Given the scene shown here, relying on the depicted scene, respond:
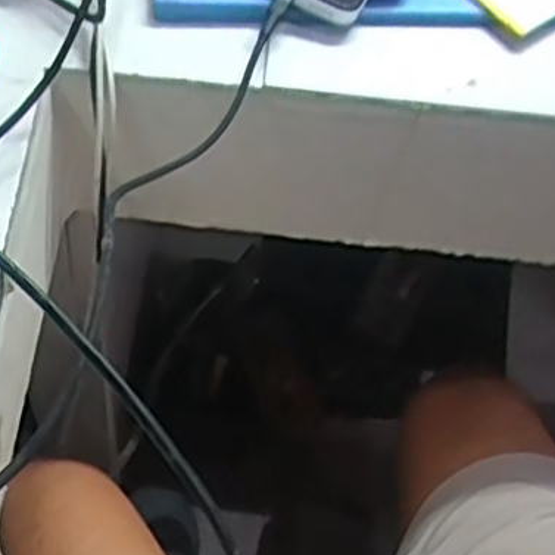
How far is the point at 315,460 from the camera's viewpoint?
105.3 centimetres

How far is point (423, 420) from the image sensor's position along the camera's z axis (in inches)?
27.70

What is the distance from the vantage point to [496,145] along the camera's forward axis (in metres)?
0.525

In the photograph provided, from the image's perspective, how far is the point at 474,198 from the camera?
55.5 cm

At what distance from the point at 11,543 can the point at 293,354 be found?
64.2 cm

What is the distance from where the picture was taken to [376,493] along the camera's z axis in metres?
1.063

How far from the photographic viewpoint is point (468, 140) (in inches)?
20.54

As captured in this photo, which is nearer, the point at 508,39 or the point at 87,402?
the point at 508,39

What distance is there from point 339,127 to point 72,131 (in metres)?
0.151

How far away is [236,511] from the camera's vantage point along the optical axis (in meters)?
1.109

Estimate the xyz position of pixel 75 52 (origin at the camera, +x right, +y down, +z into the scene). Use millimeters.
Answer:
(-111, -121, 478)

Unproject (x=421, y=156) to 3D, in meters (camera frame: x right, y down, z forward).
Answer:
(0.079, -0.065, 0.522)

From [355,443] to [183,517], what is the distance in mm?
243

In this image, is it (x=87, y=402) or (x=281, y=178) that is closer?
(x=281, y=178)

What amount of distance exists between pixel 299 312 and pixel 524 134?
0.653 metres

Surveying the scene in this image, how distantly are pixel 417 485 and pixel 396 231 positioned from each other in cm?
24.7

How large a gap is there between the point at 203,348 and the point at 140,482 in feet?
0.705

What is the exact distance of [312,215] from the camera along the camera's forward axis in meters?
0.560

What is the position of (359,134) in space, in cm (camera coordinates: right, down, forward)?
(4.3, -7.7, 50.7)

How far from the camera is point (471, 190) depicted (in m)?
0.551
